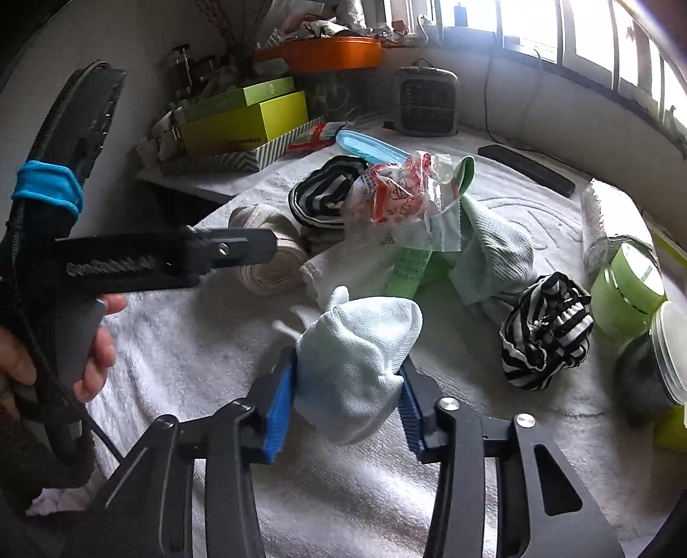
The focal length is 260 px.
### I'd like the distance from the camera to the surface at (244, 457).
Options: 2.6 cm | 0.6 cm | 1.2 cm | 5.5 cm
5.5 cm

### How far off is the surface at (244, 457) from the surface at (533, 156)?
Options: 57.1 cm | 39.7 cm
57.1 cm

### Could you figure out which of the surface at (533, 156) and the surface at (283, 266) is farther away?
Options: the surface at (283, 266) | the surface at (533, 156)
the surface at (533, 156)

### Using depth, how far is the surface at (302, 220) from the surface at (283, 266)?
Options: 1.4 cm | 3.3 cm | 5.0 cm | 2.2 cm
3.3 cm

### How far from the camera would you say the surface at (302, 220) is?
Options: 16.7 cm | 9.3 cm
16.7 cm

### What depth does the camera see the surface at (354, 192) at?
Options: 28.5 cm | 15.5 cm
15.5 cm

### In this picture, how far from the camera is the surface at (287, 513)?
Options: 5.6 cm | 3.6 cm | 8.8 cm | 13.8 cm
8.8 cm

